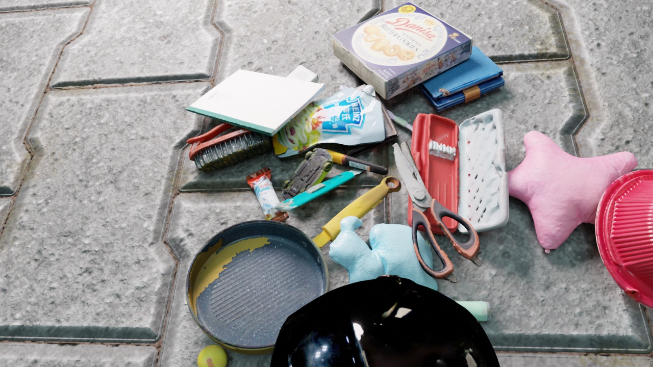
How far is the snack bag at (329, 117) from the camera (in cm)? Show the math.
Opposite edges: (272, 137), (383, 119)
True size ≈ 19.1 cm
Size in pixels = sqrt((383 - 272)^2 + (137 - 119)^2) = 112 px
Focal length ≈ 470 px
Distance from the camera = focal length * true size / size in pixels = 470 * 19.1 / 112 = 80.2 cm
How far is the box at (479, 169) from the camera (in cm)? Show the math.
Opposite edges: (479, 113), (483, 231)
True size ≈ 18.0 cm
Size in pixels = sqrt((483 - 479)^2 + (231 - 113)^2) = 118 px
Distance from the camera = focal length * true size / size in pixels = 470 * 18.0 / 118 = 71.7 cm
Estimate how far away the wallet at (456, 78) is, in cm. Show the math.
Opposite edges: (432, 105), (493, 61)
True size ≈ 13.3 cm
Size in pixels = sqrt((493 - 432)^2 + (105 - 61)^2) = 75 px
Distance from the camera = focal length * true size / size in pixels = 470 * 13.3 / 75 = 83.3 cm
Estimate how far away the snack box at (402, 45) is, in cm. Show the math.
Opposite edges: (333, 36), (472, 44)
True size ≈ 25.1 cm
Size in pixels = sqrt((472 - 333)^2 + (44 - 36)^2) = 139 px
Distance from the camera = focal length * true size / size in pixels = 470 * 25.1 / 139 = 84.9 cm
